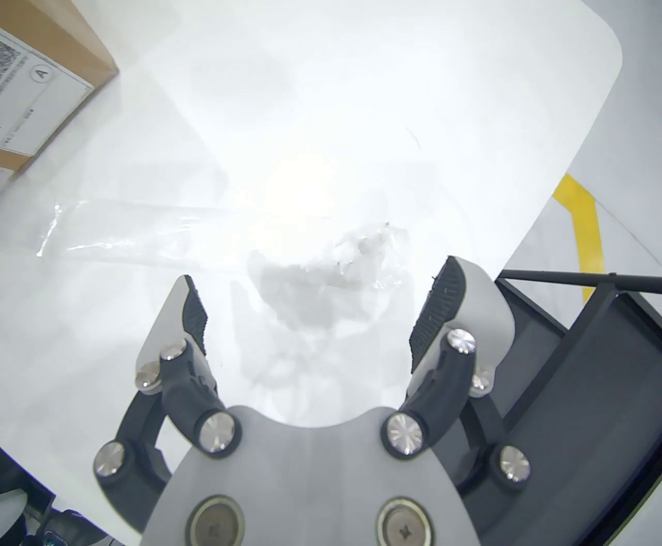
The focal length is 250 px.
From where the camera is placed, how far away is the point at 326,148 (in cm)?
16.4

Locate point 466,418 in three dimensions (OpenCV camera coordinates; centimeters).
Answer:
(4.7, 4.7, 7.4)

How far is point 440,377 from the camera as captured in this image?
68 millimetres

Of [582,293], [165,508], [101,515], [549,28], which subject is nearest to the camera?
[165,508]

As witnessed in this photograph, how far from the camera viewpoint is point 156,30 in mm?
162

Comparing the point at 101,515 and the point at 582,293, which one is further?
the point at 582,293

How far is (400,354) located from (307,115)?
177mm

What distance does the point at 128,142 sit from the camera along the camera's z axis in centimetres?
17.0

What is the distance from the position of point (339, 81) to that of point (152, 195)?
0.493 ft

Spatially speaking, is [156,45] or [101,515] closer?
[156,45]

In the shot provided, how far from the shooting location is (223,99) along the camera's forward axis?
16.5 centimetres

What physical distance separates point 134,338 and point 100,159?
13.2 centimetres

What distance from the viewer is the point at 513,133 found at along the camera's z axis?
156mm

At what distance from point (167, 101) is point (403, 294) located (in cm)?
21.3

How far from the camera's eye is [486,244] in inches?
6.46

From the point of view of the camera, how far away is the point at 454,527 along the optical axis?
44 mm

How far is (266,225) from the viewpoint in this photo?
17.0cm

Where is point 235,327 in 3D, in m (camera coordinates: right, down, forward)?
(-0.058, 0.041, 0.173)

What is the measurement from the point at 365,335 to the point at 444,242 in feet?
0.28

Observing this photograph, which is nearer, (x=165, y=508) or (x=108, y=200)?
(x=165, y=508)

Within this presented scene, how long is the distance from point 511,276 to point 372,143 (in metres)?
0.58

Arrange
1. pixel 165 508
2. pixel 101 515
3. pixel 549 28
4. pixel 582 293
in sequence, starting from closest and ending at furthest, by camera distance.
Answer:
pixel 165 508 → pixel 549 28 → pixel 101 515 → pixel 582 293

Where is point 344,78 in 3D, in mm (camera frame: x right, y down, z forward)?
(17, -127, 159)
